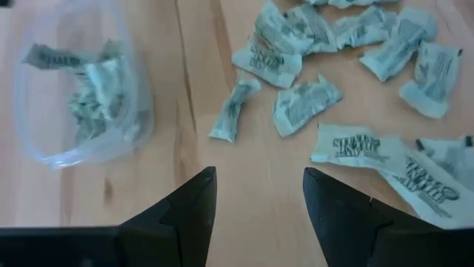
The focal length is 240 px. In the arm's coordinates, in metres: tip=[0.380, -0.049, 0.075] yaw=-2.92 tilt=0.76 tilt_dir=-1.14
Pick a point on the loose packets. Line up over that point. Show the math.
Loose packets: pixel (304, 104)
Spot straight below the gripper: (272, 198)
Gap right in the image ≈ 0.028 m
Gap up in the image ≈ 0.065 m
Image right, in the arm's axes = (cos(yaw), sin(yaw)) = (cos(-2.92), sin(-2.92)) = (-0.976, -0.220)
Image up, in the arm's axes = (-sin(yaw), cos(yaw)) = (0.220, -0.976)
Move = gap right · image right + gap up · image up = 0.028 · (-0.976, -0.220) + 0.065 · (0.220, -0.976) = (-0.013, -0.070) m
New position = tip + move = (0.380, -0.049) + (-0.013, -0.070) = (0.367, -0.119) m
Length of the move = √((-0.013)² + (-0.070)²) = 0.071 m
Lined up already (within 0.02 m)? 0.071 ≥ 0.02, so no
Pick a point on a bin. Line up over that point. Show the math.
Bin: pixel (81, 96)
Spot straight below the gripper: (272, 198)
Gap right in the image ≈ -0.137 m
Gap up in the image ≈ 0.074 m
Image right, in the arm's axes = (cos(yaw), sin(yaw)) = (cos(-2.92), sin(-2.92)) = (-0.976, -0.220)
Image up, in the arm's axes = (-sin(yaw), cos(yaw)) = (0.220, -0.976)
Move = gap right · image right + gap up · image up = -0.137 · (-0.976, -0.220) + 0.074 · (0.220, -0.976) = (0.150, -0.042) m
New position = tip + move = (0.380, -0.049) + (0.150, -0.042) = (0.530, -0.091) m
Length of the move = √(0.150² + (-0.042)²) = 0.156 m
Lined up already (within 0.02 m)? 0.156 ≥ 0.02, so no
